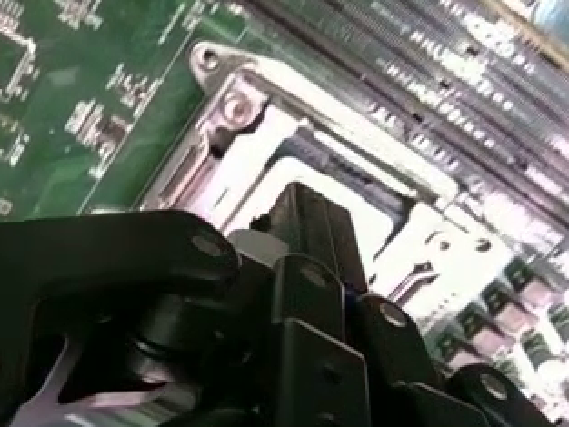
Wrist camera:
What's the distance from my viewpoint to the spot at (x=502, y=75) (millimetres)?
189
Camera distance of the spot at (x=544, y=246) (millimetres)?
216
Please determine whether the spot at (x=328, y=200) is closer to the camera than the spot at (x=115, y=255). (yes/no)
No.
